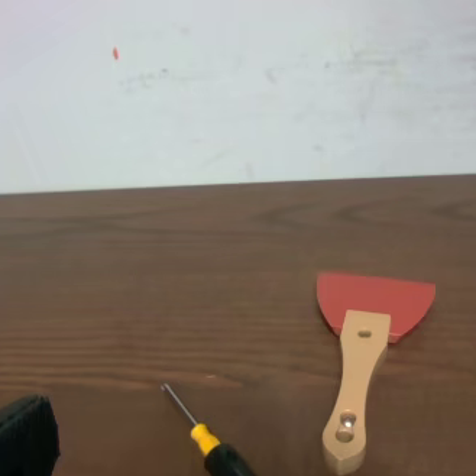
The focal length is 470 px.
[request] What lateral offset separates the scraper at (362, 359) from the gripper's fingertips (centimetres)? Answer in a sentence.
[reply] The off-center distance of the scraper at (362, 359) from the gripper centerline is 5.0 cm right.
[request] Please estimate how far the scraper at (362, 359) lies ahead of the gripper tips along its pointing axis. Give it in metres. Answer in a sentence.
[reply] In the pointing direction, the distance still to close between the jaws and the scraper at (362, 359) is 0.183 m.
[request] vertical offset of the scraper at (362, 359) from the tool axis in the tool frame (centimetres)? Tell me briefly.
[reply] It's 12.6 cm down in the gripper's frame.
